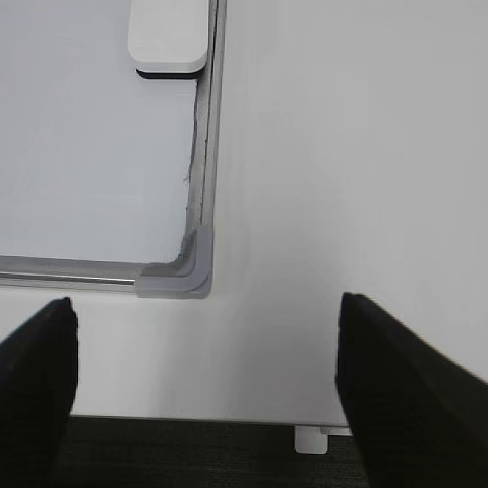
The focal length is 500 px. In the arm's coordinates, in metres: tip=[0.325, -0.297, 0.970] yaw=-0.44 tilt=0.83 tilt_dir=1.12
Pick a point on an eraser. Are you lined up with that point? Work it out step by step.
Eraser: at (171, 36)
Going straight down, the gripper lands at: (199, 395)
Gap right in the picture ~ -0.019 m
Gap up in the picture ~ 0.256 m
Picture right, in the arm's axes = (cos(yaw), sin(yaw)) = (cos(-0.44), sin(-0.44)) = (0.905, -0.426)
Picture up, in the arm's axes = (-sin(yaw), cos(yaw)) = (0.426, 0.905)
Move = gap right * picture right + gap up * picture up = -0.019 * (0.905, -0.426) + 0.256 * (0.426, 0.905) = (0.092, 0.240) m
New position = tip + move = (0.325, -0.297) + (0.092, 0.240) = (0.417, -0.057) m
Distance to move = sqrt(0.092**2 + 0.240**2) = 0.257 m
Lined up (within 0.02 m)? 0.257 >= 0.02, so no
